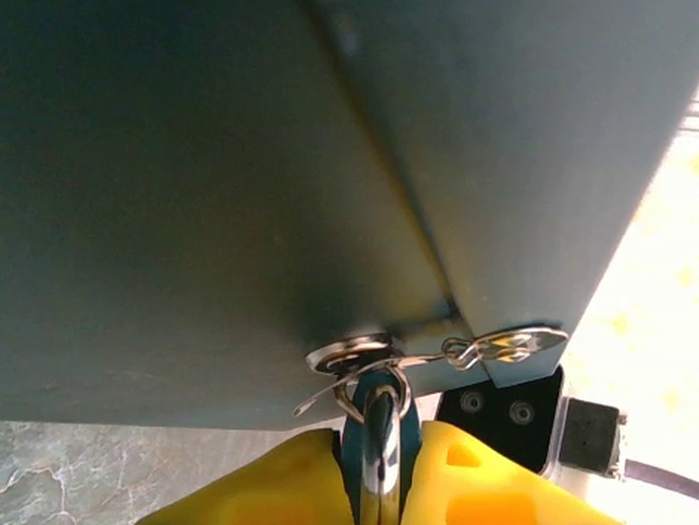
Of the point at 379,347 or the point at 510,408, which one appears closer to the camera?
the point at 379,347

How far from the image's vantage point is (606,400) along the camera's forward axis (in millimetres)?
647

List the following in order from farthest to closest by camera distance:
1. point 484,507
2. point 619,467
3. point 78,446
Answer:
1. point 619,467
2. point 78,446
3. point 484,507

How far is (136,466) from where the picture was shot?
0.644ft

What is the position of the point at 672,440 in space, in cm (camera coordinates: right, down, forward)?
(34.7, 19.2, 61.6)

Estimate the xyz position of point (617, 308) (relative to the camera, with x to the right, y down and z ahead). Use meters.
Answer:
(0.313, 0.054, 0.670)

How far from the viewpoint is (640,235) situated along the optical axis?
2.249 ft

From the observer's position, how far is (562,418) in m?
0.199

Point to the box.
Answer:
[122,115]

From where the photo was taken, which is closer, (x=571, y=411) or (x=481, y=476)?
(x=481, y=476)

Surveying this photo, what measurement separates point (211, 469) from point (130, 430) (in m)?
0.065

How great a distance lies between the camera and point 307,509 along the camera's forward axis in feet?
0.234

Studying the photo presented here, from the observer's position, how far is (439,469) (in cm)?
7.8

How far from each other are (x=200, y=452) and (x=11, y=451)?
9.4 cm

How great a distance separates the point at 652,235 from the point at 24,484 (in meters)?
0.696

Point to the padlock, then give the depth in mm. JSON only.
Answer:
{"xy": [379, 412], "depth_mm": 74}

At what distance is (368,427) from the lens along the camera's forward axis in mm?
74

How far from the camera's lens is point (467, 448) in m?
0.082

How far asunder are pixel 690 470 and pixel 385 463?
0.669 meters
